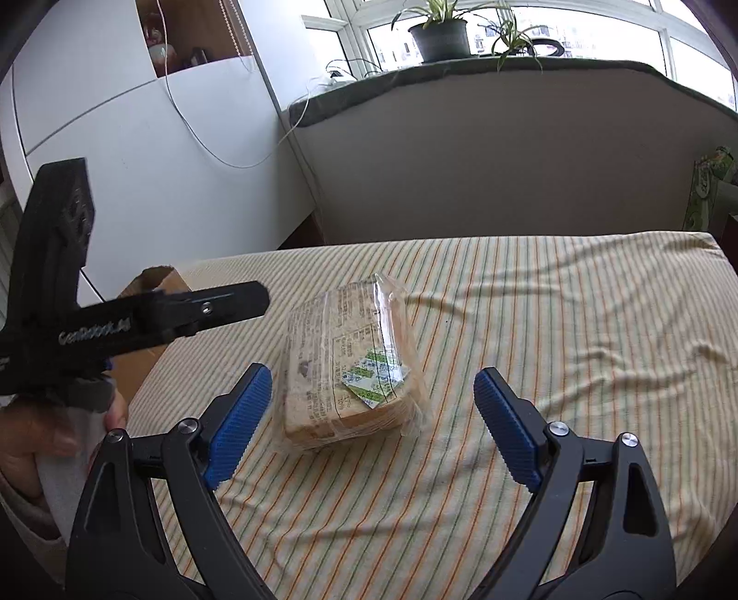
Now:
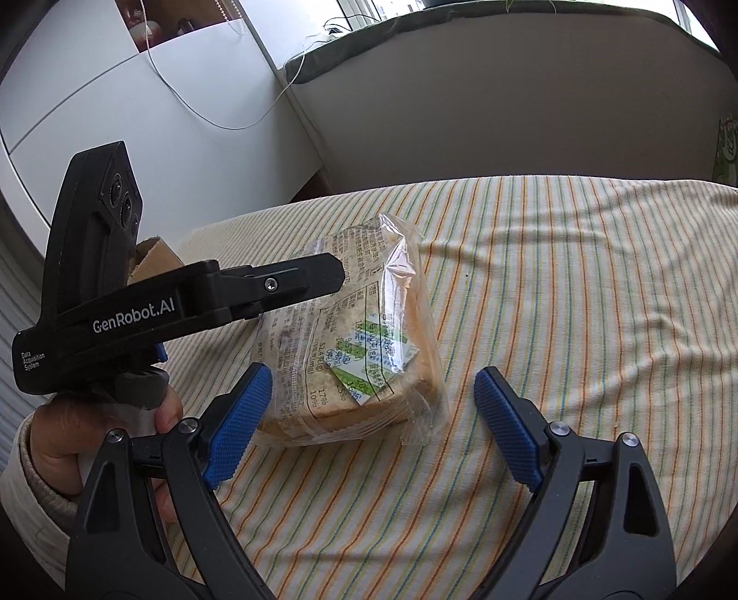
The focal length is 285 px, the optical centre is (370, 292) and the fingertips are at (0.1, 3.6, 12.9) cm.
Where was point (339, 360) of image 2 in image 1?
[352, 380]
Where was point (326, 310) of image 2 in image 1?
[338, 341]
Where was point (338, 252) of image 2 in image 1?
[343, 300]
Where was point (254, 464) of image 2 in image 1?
[276, 466]
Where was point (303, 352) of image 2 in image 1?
[327, 372]
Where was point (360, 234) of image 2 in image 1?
[361, 287]
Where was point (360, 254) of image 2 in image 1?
[361, 300]
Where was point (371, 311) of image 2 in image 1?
[376, 344]
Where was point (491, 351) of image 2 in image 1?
[464, 377]
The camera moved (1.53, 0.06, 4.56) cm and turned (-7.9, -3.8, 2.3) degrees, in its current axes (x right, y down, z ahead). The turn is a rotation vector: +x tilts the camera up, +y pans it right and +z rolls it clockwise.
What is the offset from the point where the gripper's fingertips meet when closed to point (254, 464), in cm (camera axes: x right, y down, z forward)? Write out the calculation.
In image 1: (276, 466)
Lens distortion: too large to triangulate
Depth ~ 12.0 cm
Right of the camera ~ -6.1 cm
Down from the camera ~ 9.0 cm
From the fingertips = (right, down, depth) - fingertips = (-6.1, 9.0, 12.0) - (0.1, 3.6, 12.9) = (-6.2, 5.4, -0.9) cm
Is that point where the fingertips would close? no
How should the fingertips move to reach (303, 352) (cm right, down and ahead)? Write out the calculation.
In image 1: (327, 372)
Lens distortion: small
Without the rotation = (327, 372) rotated by (7.9, 3.8, -2.3) degrees = (349, 332)
Shift in x = 349 - 303 = 46 px
Pixels from centre = 349 - 370 = -21 px
Depth = (focal length * move right - pixels from centre * move ahead) / shift = (285 * 1.53 - (-21) * 4.56) / 46 = (436.05 - (-95.76)) / 46 = 531.81 / 46 = 11.6 cm
Right of the camera ~ -2.8 cm
Down from the camera ~ 2.6 cm
From the fingertips = (right, down, depth) - fingertips = (-2.8, 2.6, 11.6) - (0.1, 3.6, 12.9) = (-2.9, -1.0, -1.3) cm
Is that point where the fingertips would close? maybe
